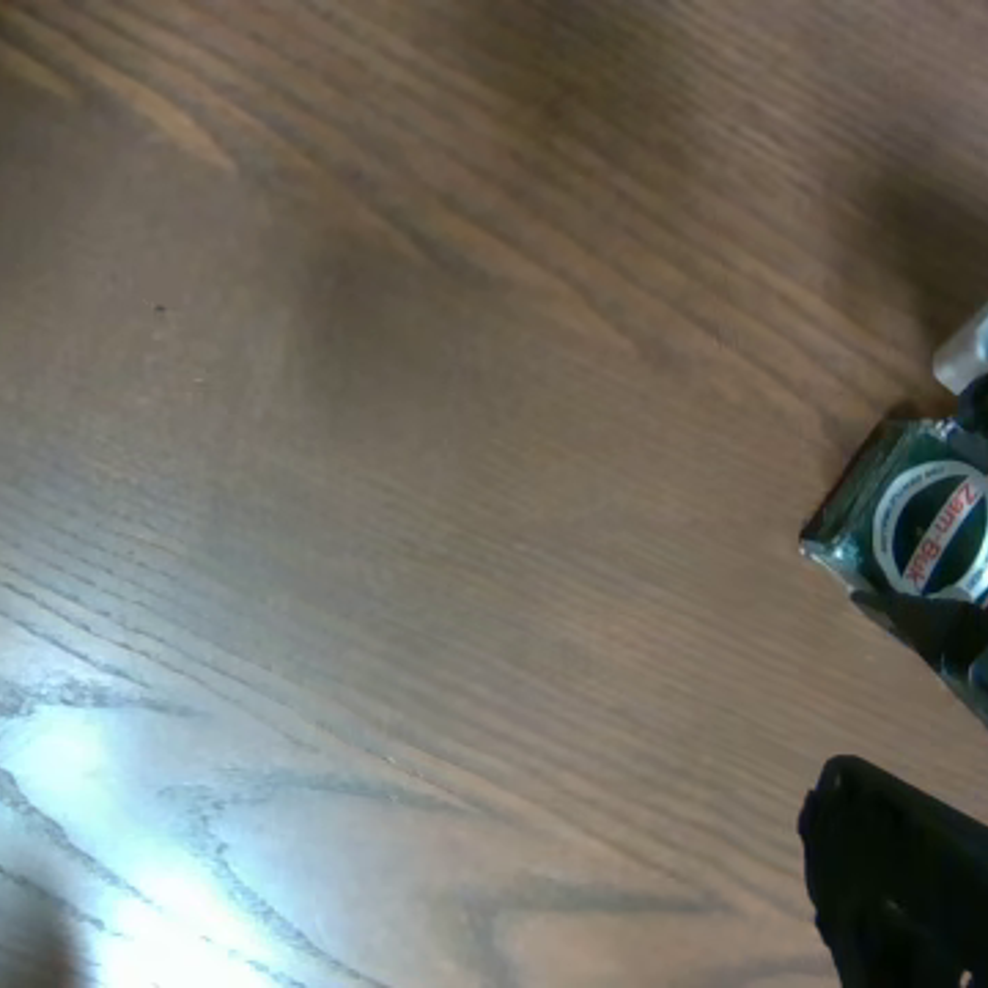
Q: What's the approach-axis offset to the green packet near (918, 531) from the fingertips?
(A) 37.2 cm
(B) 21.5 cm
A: (B) 21.5 cm
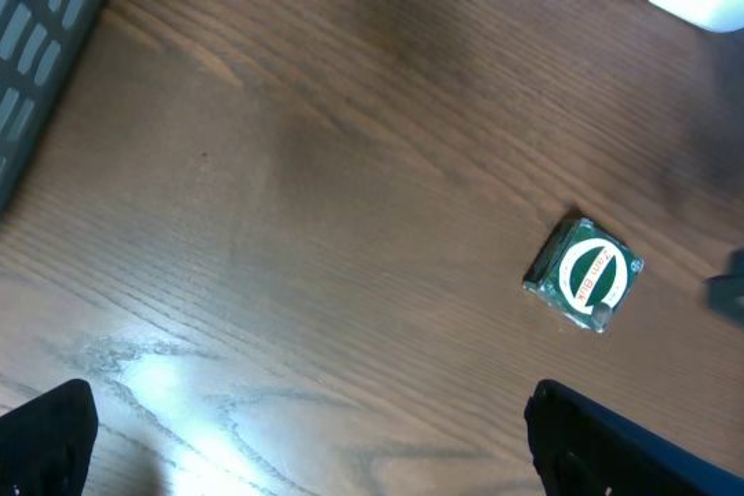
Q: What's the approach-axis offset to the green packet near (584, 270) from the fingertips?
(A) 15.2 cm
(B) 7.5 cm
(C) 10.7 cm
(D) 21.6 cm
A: (D) 21.6 cm
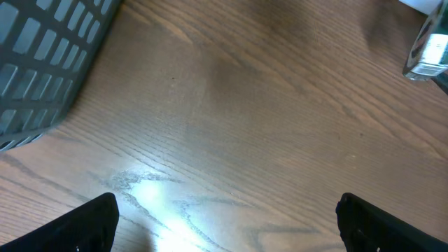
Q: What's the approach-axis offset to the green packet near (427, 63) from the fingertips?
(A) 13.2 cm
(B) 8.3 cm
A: (A) 13.2 cm
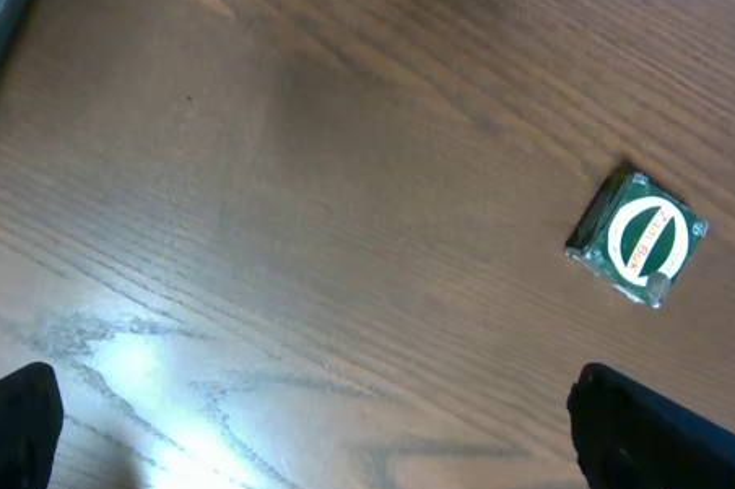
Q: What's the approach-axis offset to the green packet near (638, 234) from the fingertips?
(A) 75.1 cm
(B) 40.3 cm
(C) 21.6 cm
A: (C) 21.6 cm
